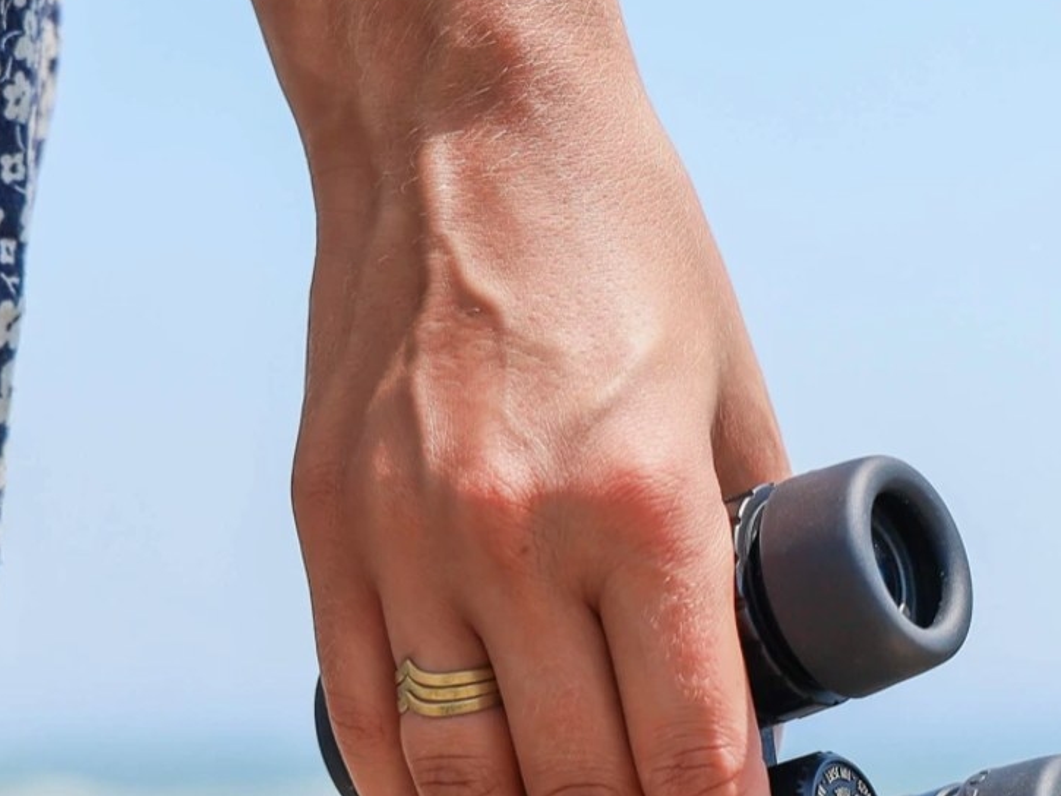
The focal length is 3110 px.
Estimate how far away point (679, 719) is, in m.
0.51
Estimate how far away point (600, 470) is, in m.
0.51
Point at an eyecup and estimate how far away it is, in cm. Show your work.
Pixel: (850, 580)
Edges: (826, 467), (897, 681)
Apparent span = √((897 - 826)² + (681 - 467)²) = 225 px
True span ≈ 3.8 cm
Distance from the camera = focal length · true span / apparent span = 3110 · 3.8 / 225 = 52.5 cm
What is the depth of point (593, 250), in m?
0.53
